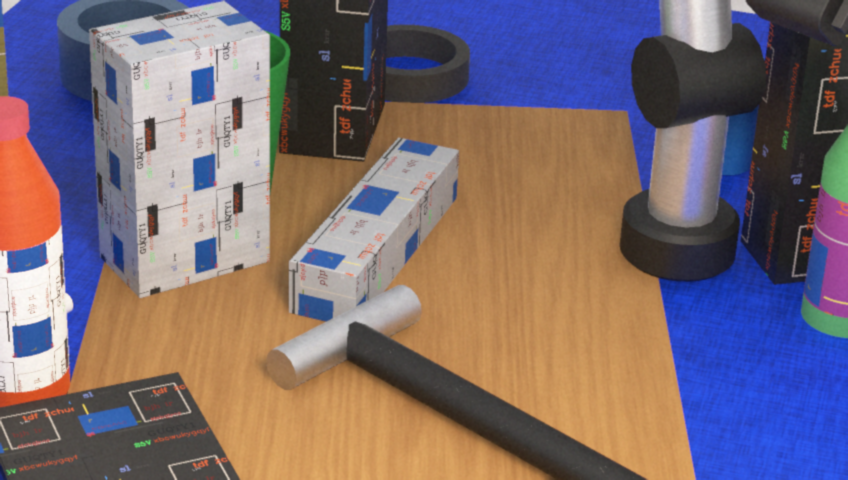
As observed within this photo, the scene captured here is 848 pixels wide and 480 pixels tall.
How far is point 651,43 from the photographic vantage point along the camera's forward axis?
51.24 inches

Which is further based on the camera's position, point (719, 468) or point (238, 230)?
point (238, 230)

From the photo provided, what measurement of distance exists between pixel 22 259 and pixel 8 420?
9.9 cm

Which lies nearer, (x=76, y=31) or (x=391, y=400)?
(x=391, y=400)

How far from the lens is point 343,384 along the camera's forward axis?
4.048 ft

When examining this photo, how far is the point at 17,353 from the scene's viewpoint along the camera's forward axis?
1174mm

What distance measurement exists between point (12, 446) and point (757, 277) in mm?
519

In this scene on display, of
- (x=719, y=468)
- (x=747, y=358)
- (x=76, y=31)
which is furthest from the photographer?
(x=76, y=31)

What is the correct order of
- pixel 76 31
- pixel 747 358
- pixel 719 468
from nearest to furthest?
1. pixel 719 468
2. pixel 747 358
3. pixel 76 31

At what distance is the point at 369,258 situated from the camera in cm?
128.8

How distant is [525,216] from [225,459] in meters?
0.363

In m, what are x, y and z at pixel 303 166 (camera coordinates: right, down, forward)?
(-0.088, -0.054, 1.478)

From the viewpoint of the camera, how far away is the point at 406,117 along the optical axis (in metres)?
1.555

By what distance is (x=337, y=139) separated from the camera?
4.860 ft

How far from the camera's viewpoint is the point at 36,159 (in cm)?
114.2

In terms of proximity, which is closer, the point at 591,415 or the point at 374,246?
the point at 591,415

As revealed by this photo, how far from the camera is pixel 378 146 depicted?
151.1 cm

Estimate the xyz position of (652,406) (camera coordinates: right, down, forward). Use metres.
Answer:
(0.139, 0.101, 1.226)

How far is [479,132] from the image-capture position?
153.7cm

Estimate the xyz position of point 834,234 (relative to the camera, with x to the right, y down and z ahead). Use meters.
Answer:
(0.260, -0.003, 1.277)

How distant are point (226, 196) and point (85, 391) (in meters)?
0.178

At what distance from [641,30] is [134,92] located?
2.010 feet

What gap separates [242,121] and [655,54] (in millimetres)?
269
